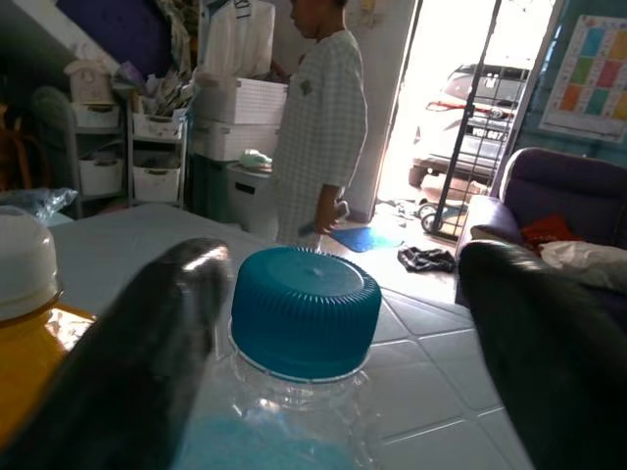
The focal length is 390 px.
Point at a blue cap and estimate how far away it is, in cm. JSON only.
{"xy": [305, 308], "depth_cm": 7.9}
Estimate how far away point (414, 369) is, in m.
0.381
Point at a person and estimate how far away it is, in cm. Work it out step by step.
Position in the image: (319, 126)
Endpoints: (282, 118), (367, 128)
Apparent span = √((367 - 282)² + (128 - 118)²) = 86 px
True span ≈ 24.2 cm
Distance = focal length · true span / apparent span = 390 · 24.2 / 86 = 109.7 cm
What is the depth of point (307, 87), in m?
1.035
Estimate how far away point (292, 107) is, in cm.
107.9
